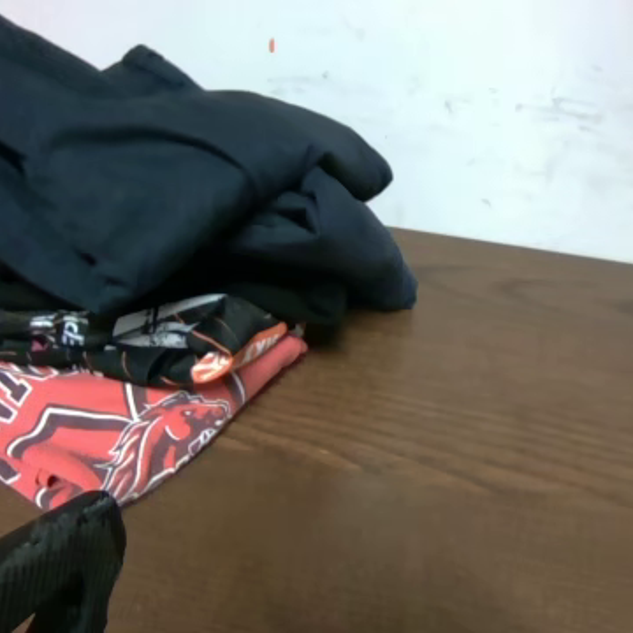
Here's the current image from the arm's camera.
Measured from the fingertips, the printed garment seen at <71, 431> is 25.5 cm away.
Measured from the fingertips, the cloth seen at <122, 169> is 23.7 cm away.
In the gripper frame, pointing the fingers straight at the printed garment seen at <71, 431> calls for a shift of 16.5 cm left and 10.7 cm down.
